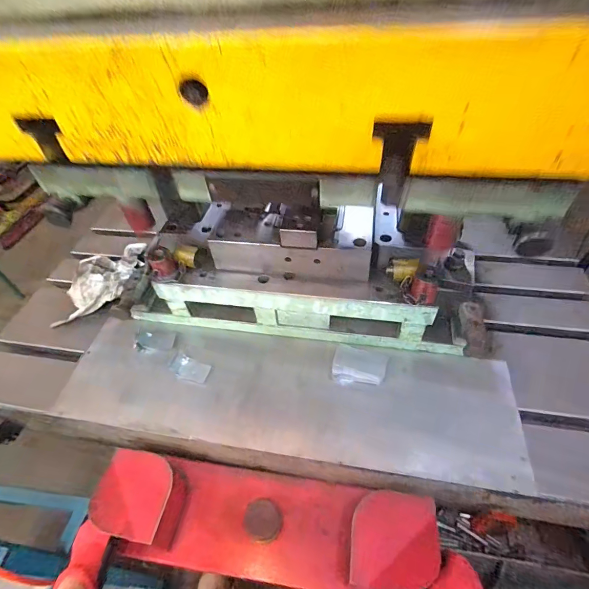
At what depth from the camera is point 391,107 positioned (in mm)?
236

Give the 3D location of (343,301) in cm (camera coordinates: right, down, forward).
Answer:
(8.5, 1.3, 60.1)

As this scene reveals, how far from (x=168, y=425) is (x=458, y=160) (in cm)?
60.2

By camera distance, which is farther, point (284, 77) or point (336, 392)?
point (336, 392)

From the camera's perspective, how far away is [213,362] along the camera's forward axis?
2.179 ft

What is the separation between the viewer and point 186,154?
0.291 meters

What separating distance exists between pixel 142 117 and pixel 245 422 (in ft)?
1.612

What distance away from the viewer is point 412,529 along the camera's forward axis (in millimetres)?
483

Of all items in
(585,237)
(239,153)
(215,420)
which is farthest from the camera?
(585,237)

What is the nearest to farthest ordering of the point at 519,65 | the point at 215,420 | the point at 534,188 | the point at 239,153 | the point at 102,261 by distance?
the point at 519,65, the point at 239,153, the point at 534,188, the point at 215,420, the point at 102,261

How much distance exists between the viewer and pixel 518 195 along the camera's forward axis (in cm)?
39.6

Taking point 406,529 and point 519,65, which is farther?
point 406,529

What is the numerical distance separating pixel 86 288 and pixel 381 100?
2.506 feet

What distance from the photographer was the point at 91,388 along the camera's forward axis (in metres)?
0.663

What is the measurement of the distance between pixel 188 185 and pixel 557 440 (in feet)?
2.813

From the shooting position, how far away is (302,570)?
21.65 inches

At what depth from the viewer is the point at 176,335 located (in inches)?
27.98

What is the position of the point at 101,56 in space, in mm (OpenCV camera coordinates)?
(-135, -166, 243)

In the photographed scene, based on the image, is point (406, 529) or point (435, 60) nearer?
point (435, 60)

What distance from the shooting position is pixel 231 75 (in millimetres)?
237

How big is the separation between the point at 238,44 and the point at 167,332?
0.593 meters

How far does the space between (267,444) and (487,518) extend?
466 mm

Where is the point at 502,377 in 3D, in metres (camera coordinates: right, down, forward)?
(0.360, 0.144, 0.602)
